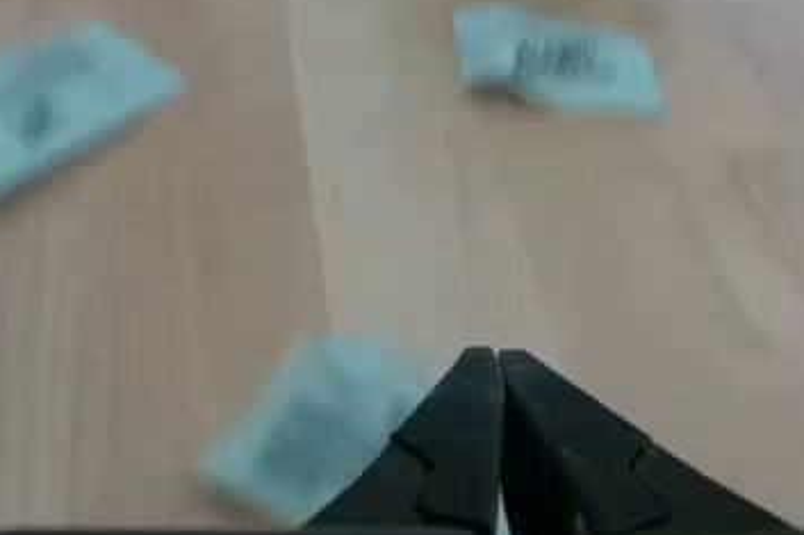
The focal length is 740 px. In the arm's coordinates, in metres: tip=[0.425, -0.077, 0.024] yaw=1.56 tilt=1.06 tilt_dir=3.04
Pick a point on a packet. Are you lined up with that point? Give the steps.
Packet: at (299, 429)
Going straight down, the gripper lands at: (451, 467)
Error right in the image ~ -0.028 m
Error up in the image ~ 0.005 m
Image right, in the arm's axes = (cos(yaw), sin(yaw)) = (cos(1.56), sin(1.56)) = (0.011, 1.000)
Image up, in the arm's axes = (-sin(yaw), cos(yaw)) = (-1.000, 0.011)
Move = error right * image right + error up * image up = -0.028 * (0.011, 1.000) + 0.005 * (-1.000, 0.011) = (-0.005, -0.028) m
Target = tip + move = (0.425, -0.077) + (-0.005, -0.028) = (0.420, -0.105) m
Distance to move = sqrt((-0.005)**2 + (-0.028)**2) = 0.028 m
Lined up (within 0.02 m)? 0.028 >= 0.02, so no
